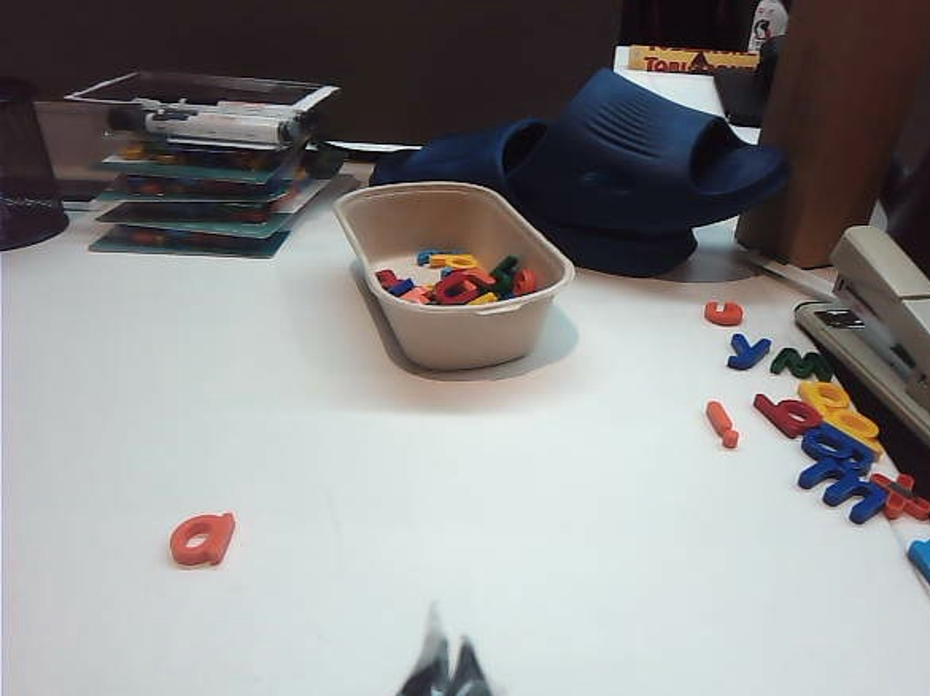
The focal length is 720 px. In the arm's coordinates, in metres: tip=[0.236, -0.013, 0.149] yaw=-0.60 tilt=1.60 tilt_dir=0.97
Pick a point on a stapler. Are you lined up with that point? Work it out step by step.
Stapler: pixel (887, 326)
Where the gripper would land if lowered vertically: below the image
Gap right in the image ≈ 0.207 m
Gap up in the image ≈ 0.293 m
Image right, in the arm's axes = (cos(yaw), sin(yaw)) = (cos(-0.60), sin(-0.60)) = (0.825, -0.565)
Image up, in the arm's axes = (-sin(yaw), cos(yaw)) = (0.565, 0.825)
Move = gap right × image right + gap up × image up = 0.207 × (0.825, -0.565) + 0.293 × (0.565, 0.825) = (0.336, 0.125) m
Target = tip + move = (0.236, -0.013) + (0.336, 0.125) = (0.572, 0.112) m
Distance to move = √(0.336² + 0.125²) = 0.358 m
Lined up (within 0.02 m)? 0.358 ≥ 0.02, so no
